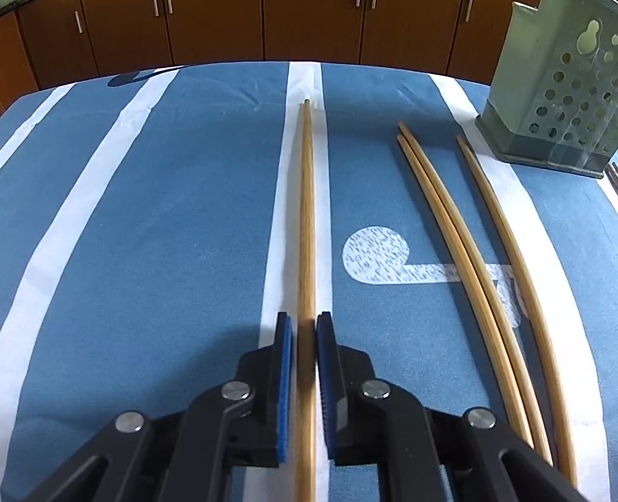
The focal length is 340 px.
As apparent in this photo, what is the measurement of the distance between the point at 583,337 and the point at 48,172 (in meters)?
0.336

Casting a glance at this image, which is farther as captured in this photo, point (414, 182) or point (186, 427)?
point (414, 182)

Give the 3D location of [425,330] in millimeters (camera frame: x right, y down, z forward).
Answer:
(47, 32, 131)

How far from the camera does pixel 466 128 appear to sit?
22.8 cm

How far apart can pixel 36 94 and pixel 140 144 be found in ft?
0.784

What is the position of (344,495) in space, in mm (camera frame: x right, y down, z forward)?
(12, 81, 93)

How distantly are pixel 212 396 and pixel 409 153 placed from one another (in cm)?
17.6

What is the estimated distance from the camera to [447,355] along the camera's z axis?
0.408 ft

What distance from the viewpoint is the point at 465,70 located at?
118.7cm

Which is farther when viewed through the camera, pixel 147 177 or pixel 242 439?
pixel 147 177

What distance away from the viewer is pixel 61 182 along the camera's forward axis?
0.177 m

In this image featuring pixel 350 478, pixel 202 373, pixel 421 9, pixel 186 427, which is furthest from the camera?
pixel 421 9

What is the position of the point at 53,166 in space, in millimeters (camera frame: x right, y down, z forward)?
(-179, -58, 187)

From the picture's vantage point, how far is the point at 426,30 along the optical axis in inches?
41.99

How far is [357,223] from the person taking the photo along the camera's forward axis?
0.165 m

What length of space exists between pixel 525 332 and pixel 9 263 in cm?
26.7

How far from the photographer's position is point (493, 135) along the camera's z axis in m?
0.217

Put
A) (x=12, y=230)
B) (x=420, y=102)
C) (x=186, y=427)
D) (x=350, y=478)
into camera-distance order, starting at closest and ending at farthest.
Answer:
1. (x=186, y=427)
2. (x=350, y=478)
3. (x=12, y=230)
4. (x=420, y=102)

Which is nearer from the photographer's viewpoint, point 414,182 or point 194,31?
point 414,182

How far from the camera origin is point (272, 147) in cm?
19.9

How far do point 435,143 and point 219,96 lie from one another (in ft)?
0.536

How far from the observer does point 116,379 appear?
111 millimetres

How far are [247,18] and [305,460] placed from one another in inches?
52.60
